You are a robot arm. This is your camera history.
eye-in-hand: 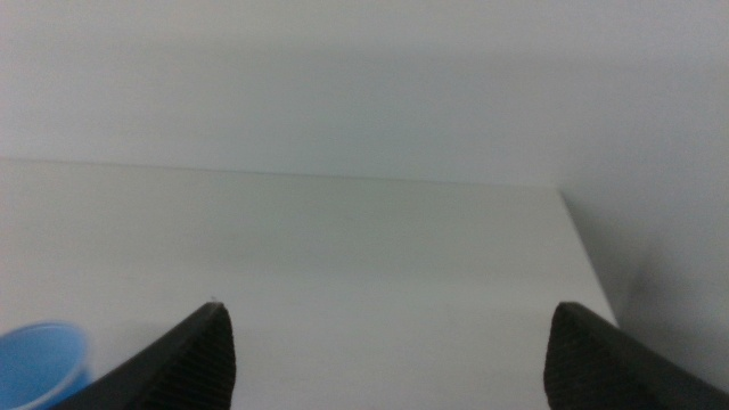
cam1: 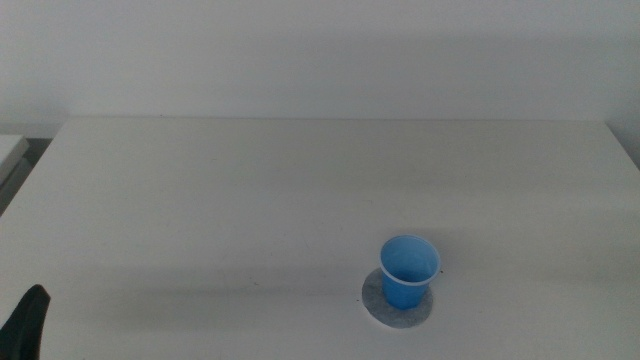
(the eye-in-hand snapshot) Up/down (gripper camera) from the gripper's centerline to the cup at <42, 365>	down
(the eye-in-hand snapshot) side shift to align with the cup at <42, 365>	left 22.1 cm
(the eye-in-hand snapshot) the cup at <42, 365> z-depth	34.5 cm
